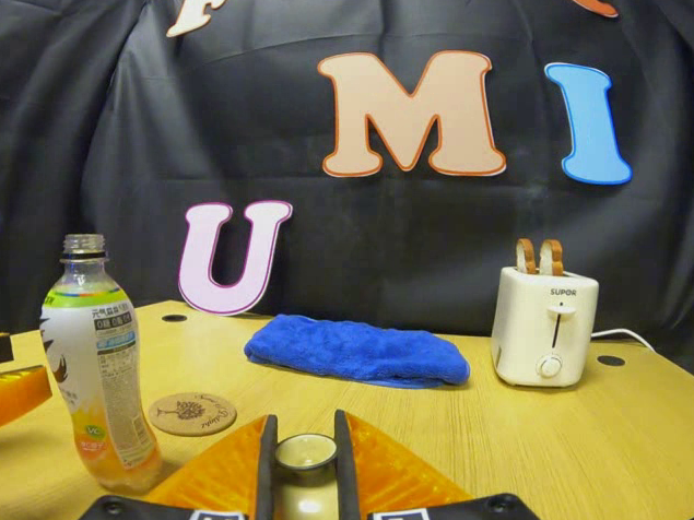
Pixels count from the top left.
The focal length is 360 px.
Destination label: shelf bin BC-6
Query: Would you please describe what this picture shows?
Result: A gripper with orange fingers is over a wooden table with a bottle, a round disc, a folded blue cloth and a white toaster, in front of a black backdrop decorated with large letters.
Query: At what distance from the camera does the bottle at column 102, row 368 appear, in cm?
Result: ~13.9 cm
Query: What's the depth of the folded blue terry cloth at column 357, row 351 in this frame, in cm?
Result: ~47.5 cm
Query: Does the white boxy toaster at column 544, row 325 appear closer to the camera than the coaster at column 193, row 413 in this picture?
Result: no
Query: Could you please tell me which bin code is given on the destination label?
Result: BC-6
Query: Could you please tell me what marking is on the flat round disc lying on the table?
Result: It has a dark tree-like design with some curved lettering near its edge.
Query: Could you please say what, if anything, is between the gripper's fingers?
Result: A small, pale object with a round rim
